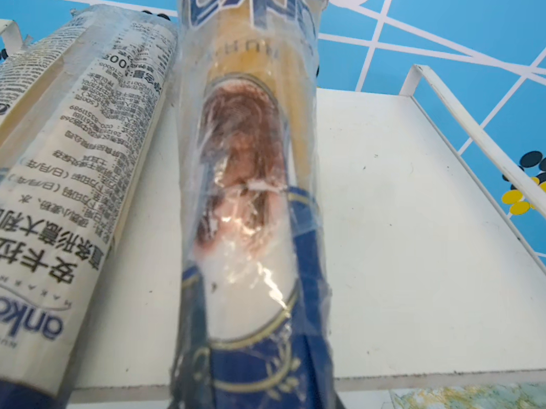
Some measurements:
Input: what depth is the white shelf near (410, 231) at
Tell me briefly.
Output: It's about 17.6cm away.
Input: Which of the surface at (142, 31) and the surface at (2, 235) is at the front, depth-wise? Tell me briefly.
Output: Looks like the surface at (2, 235).
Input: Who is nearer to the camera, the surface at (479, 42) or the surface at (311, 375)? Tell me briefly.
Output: The surface at (311, 375) is in front.
